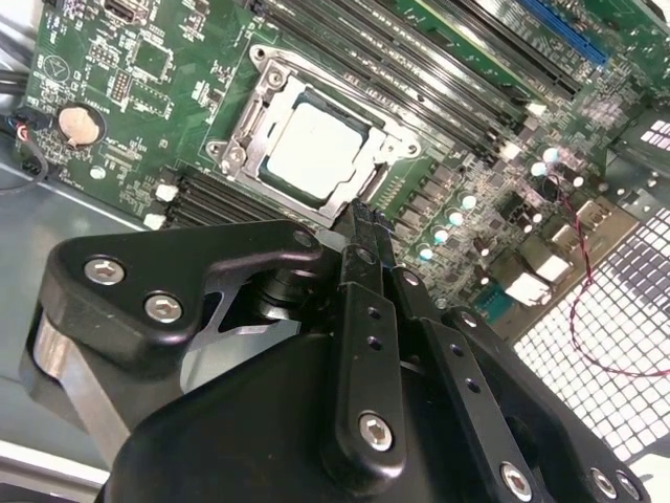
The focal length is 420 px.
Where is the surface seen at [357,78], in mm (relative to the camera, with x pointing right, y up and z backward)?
(12, 87, -209)

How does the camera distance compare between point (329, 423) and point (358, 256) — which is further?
point (358, 256)

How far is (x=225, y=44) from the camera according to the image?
0.664 feet

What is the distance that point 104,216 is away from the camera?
238 millimetres

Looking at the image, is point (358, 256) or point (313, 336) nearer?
point (313, 336)

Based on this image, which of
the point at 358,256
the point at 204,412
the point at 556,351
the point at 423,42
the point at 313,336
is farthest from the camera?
the point at 556,351

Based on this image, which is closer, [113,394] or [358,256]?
[113,394]

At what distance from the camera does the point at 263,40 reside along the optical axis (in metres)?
0.201

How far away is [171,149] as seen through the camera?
0.228m

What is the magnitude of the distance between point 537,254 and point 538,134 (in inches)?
2.71

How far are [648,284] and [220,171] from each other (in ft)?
0.750

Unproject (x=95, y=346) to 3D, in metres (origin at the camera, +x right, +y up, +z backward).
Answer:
(-0.039, -0.016, -0.067)

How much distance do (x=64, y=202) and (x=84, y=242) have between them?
0.620ft

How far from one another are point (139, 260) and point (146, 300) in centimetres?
1.1

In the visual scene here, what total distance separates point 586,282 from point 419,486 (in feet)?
0.687

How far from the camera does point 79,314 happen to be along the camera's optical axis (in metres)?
0.065

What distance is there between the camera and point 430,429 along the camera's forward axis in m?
0.076

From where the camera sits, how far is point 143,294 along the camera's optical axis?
70mm

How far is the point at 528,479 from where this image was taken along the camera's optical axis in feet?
0.215

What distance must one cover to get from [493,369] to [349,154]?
5.87 inches

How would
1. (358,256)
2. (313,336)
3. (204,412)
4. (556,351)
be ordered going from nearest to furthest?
(204,412), (313,336), (358,256), (556,351)

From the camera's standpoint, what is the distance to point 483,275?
265 millimetres

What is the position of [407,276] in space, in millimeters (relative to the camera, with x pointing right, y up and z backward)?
(22, -8, -125)
